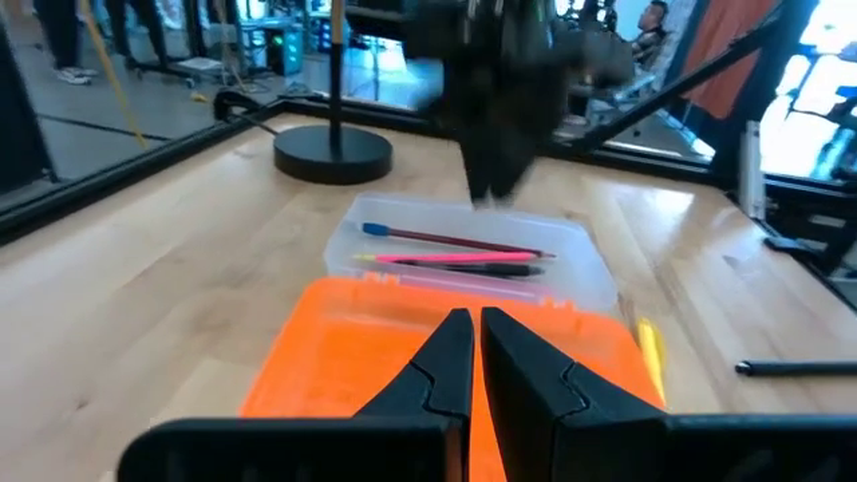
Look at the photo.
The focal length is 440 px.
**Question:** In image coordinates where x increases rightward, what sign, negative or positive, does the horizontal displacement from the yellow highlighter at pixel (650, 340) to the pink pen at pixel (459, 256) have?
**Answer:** Negative

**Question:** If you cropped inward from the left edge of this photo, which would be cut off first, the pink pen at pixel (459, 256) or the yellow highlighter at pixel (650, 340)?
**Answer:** The pink pen

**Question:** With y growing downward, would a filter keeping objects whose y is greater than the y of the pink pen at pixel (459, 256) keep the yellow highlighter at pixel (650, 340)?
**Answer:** Yes

